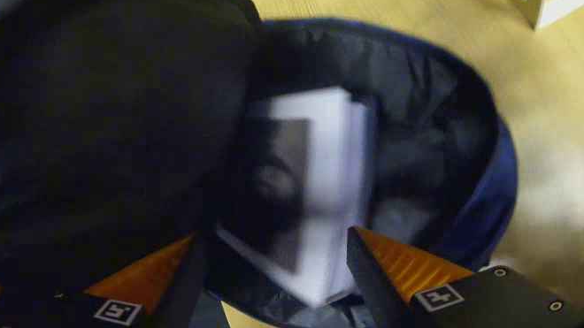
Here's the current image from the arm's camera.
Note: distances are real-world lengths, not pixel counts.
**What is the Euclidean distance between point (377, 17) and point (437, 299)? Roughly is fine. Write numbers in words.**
twenty-eight centimetres

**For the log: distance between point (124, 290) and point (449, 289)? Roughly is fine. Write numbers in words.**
twelve centimetres

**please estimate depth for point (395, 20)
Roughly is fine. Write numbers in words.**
twenty-four centimetres

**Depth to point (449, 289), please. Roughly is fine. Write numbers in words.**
eight centimetres

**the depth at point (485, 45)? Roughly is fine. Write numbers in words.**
nineteen centimetres

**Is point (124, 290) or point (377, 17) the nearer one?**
point (124, 290)

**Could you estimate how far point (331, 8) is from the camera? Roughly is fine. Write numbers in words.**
twenty-eight centimetres

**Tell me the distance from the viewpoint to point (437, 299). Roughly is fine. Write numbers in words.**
seven centimetres

